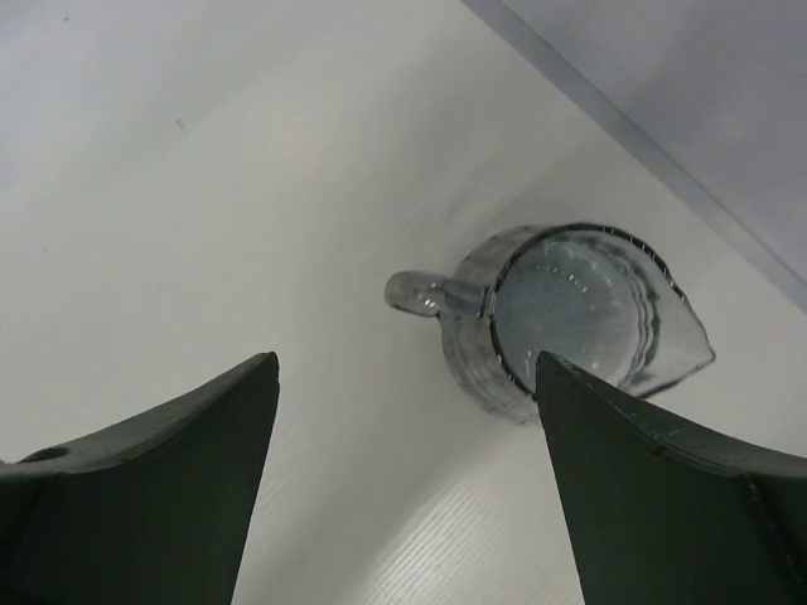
**Which way should the end effector shift to line up with the jug at pixel <581, 290>, left or right?**
Right.

**Determine if the end effector, advanced 20 centimetres along its pointing direction, would still be short of the jug at pixel <581, 290>. Return a boolean.**
False

